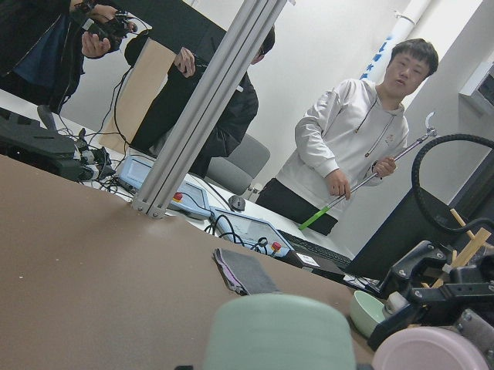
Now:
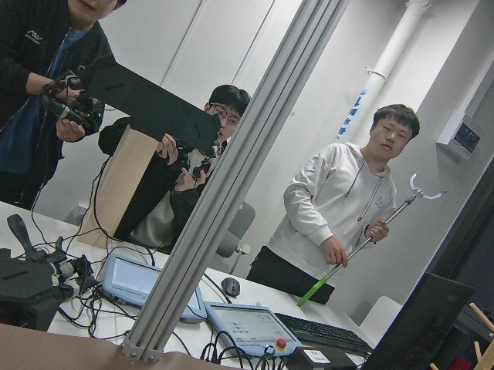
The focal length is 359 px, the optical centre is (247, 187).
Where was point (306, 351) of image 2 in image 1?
[298, 254]
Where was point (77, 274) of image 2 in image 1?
[97, 162]
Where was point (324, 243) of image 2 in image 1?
[329, 175]
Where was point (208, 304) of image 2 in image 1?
[213, 207]
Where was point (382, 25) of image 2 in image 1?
out of view
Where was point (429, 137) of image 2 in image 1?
[453, 88]
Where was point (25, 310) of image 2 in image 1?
[52, 163]
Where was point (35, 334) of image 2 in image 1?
[59, 178]
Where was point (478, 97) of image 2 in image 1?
out of view
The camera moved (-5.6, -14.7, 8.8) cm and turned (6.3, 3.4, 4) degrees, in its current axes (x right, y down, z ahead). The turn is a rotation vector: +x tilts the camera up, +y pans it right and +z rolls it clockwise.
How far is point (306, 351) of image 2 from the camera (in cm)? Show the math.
Match in image 1: (298, 254)
Lens distortion: small
Corrected for the turn = (298, 254) rotated by (-6.3, -3.4, -4) degrees = (284, 292)
Parallax in y = 292 − 351 = -59 px
Pixels from centre = 292 − 187 = 105 px
Depth = (focal length × move down − pixels from centre × move ahead) ÷ parallax = (359 × (-14.7) − 105 × 8.8) ÷ (-59) = (-5277.3 − 924) ÷ (-59) = -6201.3 ÷ (-59) = 105.1 cm
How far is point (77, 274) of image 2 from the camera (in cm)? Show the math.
Match in image 1: (97, 162)
Lens distortion: small
Corrected for the turn = (97, 162) rotated by (-6.3, -3.4, -4) degrees = (71, 213)
Parallax in y = 213 − 274 = -61 px
Pixels from centre = 213 − 187 = 26 px
Depth = (focal length × move down − pixels from centre × move ahead) ÷ parallax = (359 × (-14.7) − 26 × 8.8) ÷ (-61) = (-5277.3 − 228.8) ÷ (-61) = -5506.1 ÷ (-61) = 90.3 cm
